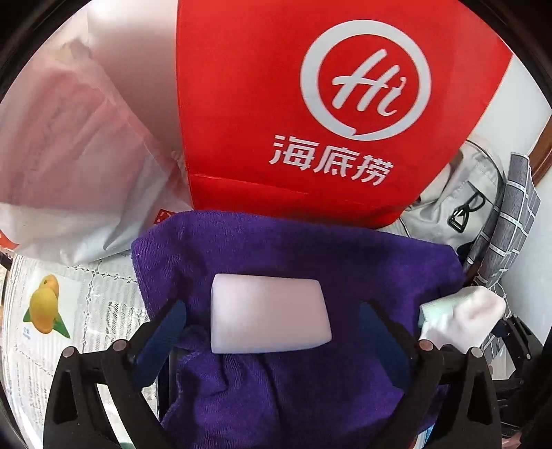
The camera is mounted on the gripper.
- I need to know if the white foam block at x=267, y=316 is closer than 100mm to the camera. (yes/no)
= no
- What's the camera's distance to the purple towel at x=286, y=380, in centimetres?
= 13.9
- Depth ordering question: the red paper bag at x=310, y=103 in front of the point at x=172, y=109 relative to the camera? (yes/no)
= yes
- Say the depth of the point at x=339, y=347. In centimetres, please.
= 16.2
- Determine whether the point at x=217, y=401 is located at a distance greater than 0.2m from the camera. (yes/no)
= no
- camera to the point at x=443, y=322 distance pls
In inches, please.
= 5.6
